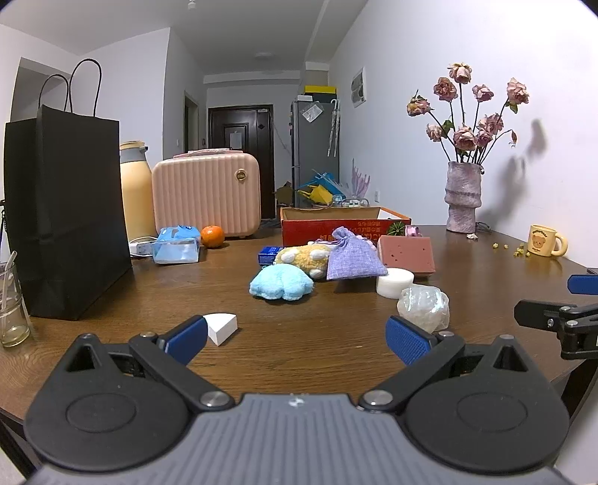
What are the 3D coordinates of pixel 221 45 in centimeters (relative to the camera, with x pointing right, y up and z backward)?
(-101.1, 272.6, -290.3)

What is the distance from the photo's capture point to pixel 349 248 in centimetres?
44.9

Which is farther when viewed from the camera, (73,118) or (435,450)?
(73,118)

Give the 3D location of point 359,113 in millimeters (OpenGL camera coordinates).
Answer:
(586, 1287, -2395)

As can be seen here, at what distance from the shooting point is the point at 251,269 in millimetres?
538

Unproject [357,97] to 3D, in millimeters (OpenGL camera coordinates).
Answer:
(569, 1436, -2326)

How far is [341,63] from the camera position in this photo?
2.737m

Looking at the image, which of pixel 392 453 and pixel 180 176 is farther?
pixel 180 176

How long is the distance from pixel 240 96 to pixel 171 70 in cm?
208.9

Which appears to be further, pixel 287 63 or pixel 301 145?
pixel 287 63

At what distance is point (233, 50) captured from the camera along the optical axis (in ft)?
10.280

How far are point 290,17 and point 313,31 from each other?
1.222 ft

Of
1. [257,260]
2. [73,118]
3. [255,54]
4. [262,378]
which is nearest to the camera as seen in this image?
[262,378]

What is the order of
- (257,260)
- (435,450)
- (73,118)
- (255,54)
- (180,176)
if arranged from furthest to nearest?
(255,54), (180,176), (257,260), (73,118), (435,450)

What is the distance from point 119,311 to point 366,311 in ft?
1.216

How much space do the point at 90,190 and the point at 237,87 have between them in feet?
16.021

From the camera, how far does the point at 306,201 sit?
10.645ft

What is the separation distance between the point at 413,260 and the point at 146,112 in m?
3.019

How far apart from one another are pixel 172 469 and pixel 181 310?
37.6 cm

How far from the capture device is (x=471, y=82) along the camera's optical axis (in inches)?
34.38

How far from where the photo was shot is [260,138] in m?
4.701

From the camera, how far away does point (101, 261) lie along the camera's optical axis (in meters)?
0.416

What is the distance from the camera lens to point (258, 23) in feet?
7.819
